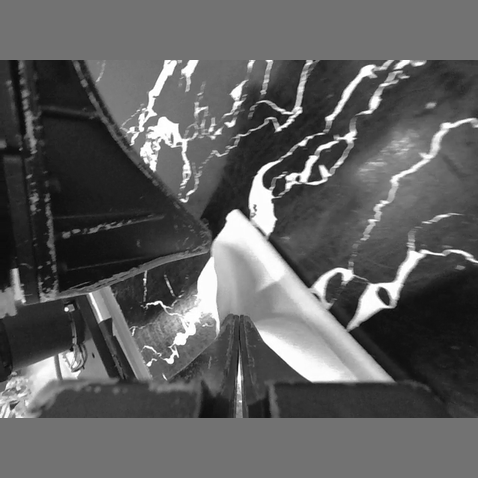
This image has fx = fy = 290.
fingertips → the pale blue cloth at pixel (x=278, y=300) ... 45 mm
